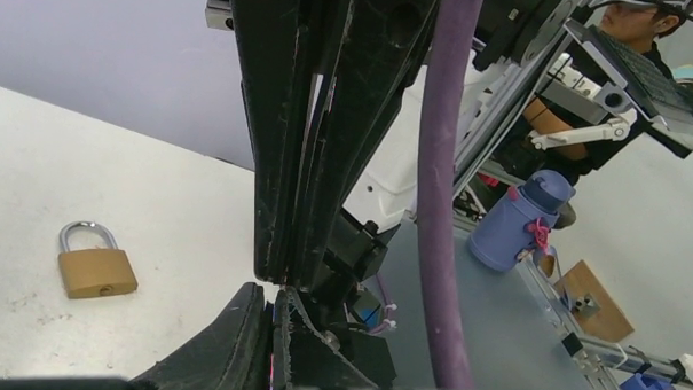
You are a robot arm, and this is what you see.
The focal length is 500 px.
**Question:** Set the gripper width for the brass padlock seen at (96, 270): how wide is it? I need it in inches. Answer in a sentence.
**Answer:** The width across the brass padlock seen at (96, 270) works out to 2.5 in.

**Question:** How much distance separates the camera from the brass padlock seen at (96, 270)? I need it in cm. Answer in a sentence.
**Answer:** From where the picture was taken, the brass padlock seen at (96, 270) is about 48.8 cm away.

